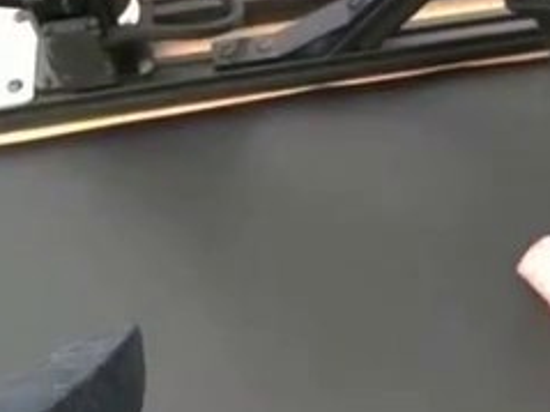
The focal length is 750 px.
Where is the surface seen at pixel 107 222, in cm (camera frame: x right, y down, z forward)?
(-8.4, 0.8, 38.0)

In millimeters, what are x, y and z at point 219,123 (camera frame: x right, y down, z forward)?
(-29, -44, 408)

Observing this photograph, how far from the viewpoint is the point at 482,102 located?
1.303 feet

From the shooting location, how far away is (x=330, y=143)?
0.392 m

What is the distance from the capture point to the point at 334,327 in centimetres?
33.5

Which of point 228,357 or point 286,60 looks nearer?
point 228,357

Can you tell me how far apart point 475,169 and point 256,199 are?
11.2cm

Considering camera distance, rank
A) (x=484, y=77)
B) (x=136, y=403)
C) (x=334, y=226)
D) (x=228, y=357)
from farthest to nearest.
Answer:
(x=484, y=77), (x=334, y=226), (x=228, y=357), (x=136, y=403)

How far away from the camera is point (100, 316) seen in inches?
13.82

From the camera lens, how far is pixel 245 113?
16.11 inches

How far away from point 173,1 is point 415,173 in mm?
174

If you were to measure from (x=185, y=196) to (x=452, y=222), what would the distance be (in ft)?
0.441

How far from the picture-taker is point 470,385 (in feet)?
1.027

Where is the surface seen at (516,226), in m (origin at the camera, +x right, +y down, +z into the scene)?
(0.116, 0.010, 0.353)

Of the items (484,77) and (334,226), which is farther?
(484,77)

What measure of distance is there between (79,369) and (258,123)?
12.62 inches

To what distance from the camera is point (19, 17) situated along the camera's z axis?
440 mm

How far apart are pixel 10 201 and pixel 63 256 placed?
0.048m

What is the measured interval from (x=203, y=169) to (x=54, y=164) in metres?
0.081

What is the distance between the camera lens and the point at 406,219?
1.189 ft

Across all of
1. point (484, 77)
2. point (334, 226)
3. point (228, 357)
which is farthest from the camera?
point (484, 77)

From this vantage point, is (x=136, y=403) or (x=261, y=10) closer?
(x=136, y=403)

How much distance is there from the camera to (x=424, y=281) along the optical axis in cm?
34.3
